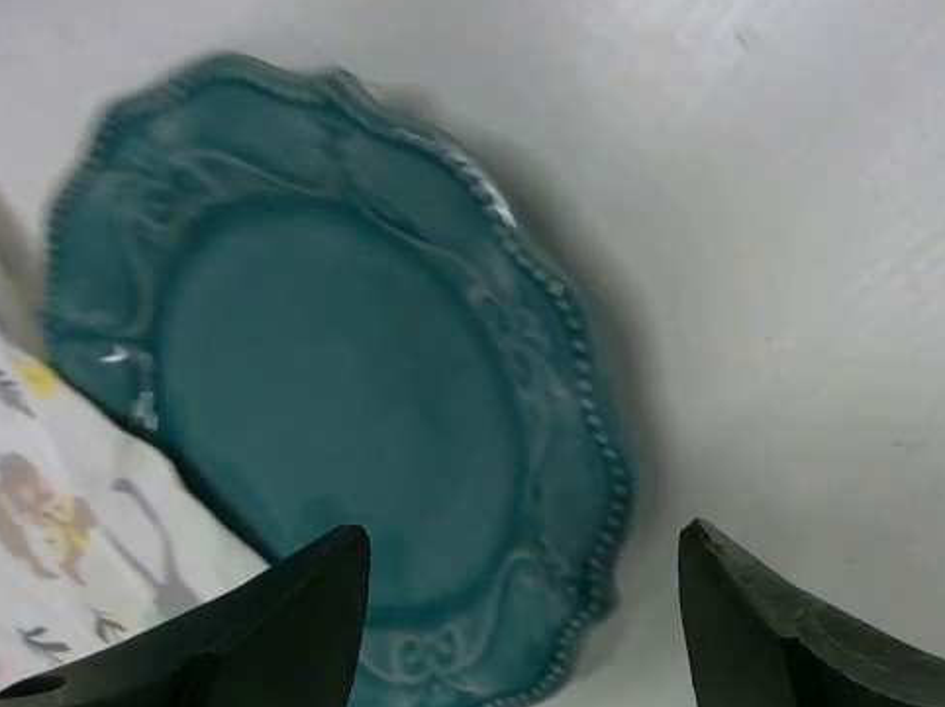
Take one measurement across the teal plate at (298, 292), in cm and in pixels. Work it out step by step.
Real size: about 19.1 cm
Opposite edges: (128, 99), (578, 645)
Apparent size = sqrt((578 - 128)^2 + (645 - 99)^2) = 708 px
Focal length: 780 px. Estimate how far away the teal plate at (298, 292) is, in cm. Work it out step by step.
Depth = focal length * real size / apparent size = 780 * 19.1 / 708 = 21.0 cm
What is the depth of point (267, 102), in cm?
18.7
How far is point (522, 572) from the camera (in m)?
0.214
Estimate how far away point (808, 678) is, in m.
0.077
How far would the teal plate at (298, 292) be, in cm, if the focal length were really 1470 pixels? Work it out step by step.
Depth = focal length * real size / apparent size = 1470 * 19.1 / 708 = 39.7 cm
